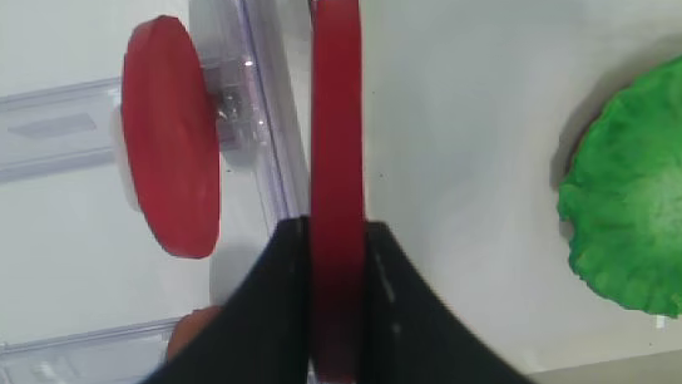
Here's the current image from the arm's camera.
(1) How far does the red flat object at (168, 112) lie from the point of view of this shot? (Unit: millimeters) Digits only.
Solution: 182
